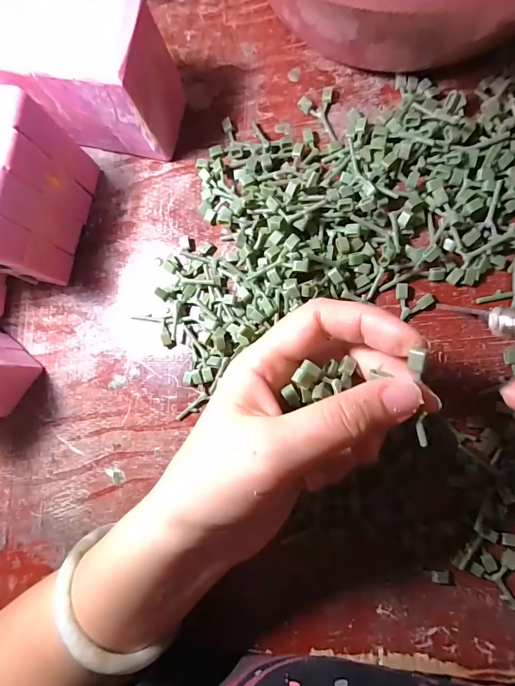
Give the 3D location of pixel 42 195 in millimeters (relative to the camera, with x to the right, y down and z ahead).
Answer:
(-123, -84, 217)

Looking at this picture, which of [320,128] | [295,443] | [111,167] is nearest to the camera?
[295,443]

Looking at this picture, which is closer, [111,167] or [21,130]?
[21,130]

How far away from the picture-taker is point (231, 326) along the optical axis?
227 millimetres

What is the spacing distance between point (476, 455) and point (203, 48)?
1.055 feet

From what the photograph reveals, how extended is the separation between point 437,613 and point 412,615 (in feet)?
0.045

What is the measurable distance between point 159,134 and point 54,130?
0.059m

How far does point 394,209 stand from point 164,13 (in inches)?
8.74

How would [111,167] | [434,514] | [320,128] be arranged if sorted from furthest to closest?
[111,167]
[320,128]
[434,514]

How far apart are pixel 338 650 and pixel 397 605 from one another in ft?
0.143

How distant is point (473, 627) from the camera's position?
0.189 m

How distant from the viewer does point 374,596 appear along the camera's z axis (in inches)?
7.87

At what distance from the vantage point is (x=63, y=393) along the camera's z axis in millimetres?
251

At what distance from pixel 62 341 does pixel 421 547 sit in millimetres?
264

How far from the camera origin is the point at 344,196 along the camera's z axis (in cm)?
21.8

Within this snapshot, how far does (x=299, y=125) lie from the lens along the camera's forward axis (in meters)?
0.244

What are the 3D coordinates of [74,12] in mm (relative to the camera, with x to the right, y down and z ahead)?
(-95, -170, 199)

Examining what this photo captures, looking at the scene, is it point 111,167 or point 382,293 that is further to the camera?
point 111,167

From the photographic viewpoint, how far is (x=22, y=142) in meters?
0.201

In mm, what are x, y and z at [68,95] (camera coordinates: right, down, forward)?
(-106, -139, 214)

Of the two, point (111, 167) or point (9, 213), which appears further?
point (111, 167)

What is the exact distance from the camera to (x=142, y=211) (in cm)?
25.8

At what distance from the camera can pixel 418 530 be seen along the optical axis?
0.195 metres
